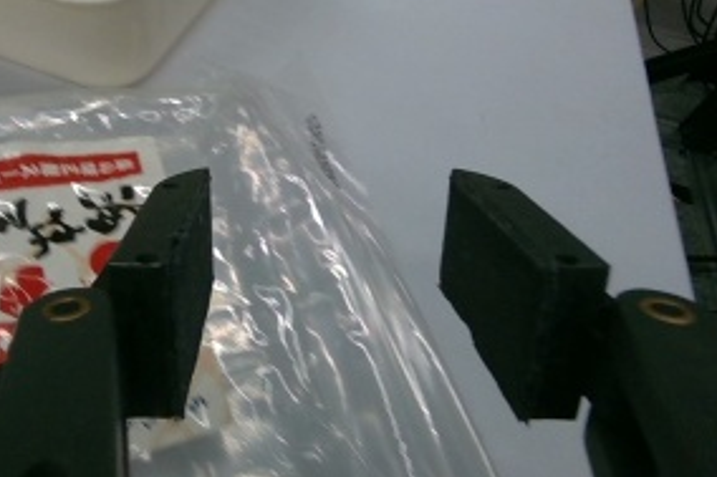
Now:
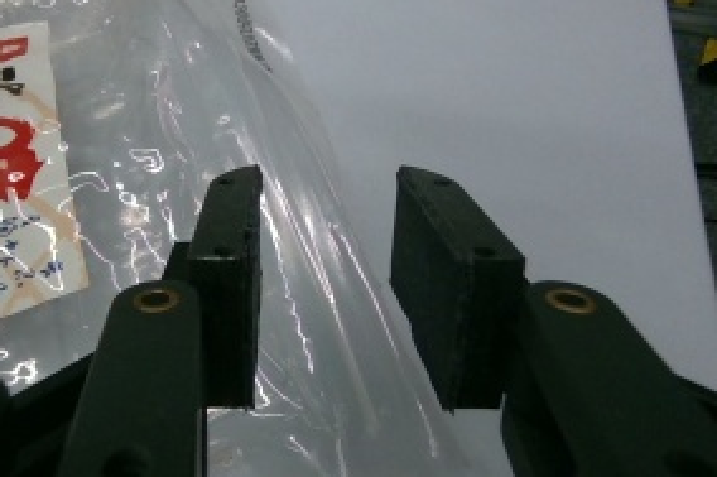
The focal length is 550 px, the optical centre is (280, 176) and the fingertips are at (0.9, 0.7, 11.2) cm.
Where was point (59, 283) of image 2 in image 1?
[204, 419]
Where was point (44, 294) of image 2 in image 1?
[192, 430]
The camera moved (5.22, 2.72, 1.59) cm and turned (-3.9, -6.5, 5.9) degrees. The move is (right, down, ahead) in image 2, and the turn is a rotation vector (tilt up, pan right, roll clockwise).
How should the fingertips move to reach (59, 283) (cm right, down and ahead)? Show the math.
Same point in image 1: (204, 419)
Lens distortion: small
With the camera's turn undone = (204, 419) rotated by (3.9, 6.5, -5.9) degrees = (291, 377)
Shift in x = 291 − 59 = 232 px
Pixels from centre = 291 − 280 = 11 px
Depth = (focal length × move right − pixels from centre × move ahead) / shift = (550 × 5.22 − 11 × 1.59) / 232 = (2871 − 17.49) / 232 = 2853.51 / 232 = 12.3 cm
Right of the camera = (x − centre x) × depth / focal length = (59 − 280) × 12.3 / 550 = -4.9 cm
Down from the camera = (y − centre y) × depth / focal length = (283 − 176) × 12.3 / 550 = 2.4 cm
From the fingertips = (right, down, depth) − fingertips = (-4.9, 2.4, 12.3) − (0.9, 0.7, 11.2) = (-5.8, 1.7, 1.1) cm
Is that point where the fingertips would close? no
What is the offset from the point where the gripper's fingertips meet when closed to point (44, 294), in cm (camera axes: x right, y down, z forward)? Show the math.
Same point in image 1: (192, 430)
Lens distortion: small
With the camera's turn undone = (192, 430) rotated by (3.9, 6.5, -5.9) degrees = (280, 388)
Shift in x = 280 − 44 = 236 px
Pixels from centre = 280 − 280 = 0 px
Depth = (focal length × move right − pixels from centre × move ahead) / shift = (550 × 5.22 − 0 × 1.59) / 236 = (2871 − 0) / 236 = 2871 / 236 = 12.2 cm
Right of the camera = (x − centre x) × depth / focal length = (44 − 280) × 12.2 / 550 = -5.2 cm
Down from the camera = (y − centre y) × depth / focal length = (294 − 176) × 12.2 / 550 = 2.6 cm
From the fingertips = (right, down, depth) − fingertips = (-5.2, 2.6, 12.2) − (0.9, 0.7, 11.2) = (-6.1, 1.9, 1.0) cm
Is that point where the fingertips would close? no
